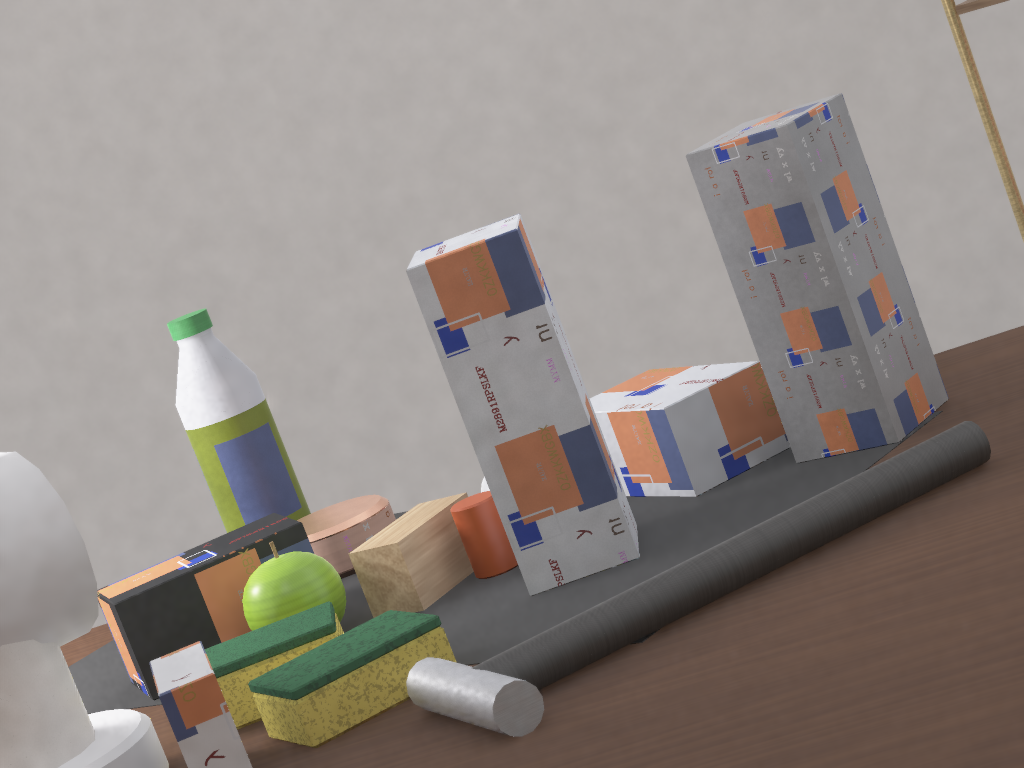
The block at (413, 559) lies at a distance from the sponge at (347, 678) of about 21 cm.
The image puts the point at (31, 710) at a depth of 133 cm.
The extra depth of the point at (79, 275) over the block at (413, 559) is 319 cm.
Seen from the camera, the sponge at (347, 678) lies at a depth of 133 cm.
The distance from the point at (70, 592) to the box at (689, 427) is 41 cm.
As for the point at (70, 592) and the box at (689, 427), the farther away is the box at (689, 427).
